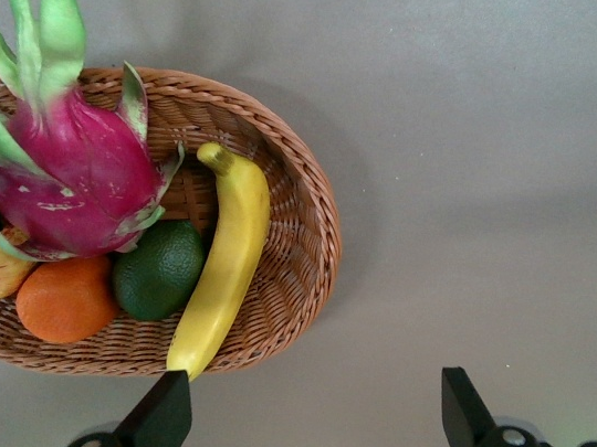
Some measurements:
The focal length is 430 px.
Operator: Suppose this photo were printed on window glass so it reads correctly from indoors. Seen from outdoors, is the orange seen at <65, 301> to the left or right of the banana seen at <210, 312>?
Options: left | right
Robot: right
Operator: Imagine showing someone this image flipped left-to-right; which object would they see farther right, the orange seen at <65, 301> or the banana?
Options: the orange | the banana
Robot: the orange
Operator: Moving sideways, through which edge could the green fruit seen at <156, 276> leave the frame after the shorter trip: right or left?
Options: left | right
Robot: left
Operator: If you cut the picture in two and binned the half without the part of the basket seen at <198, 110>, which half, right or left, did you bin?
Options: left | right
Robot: right
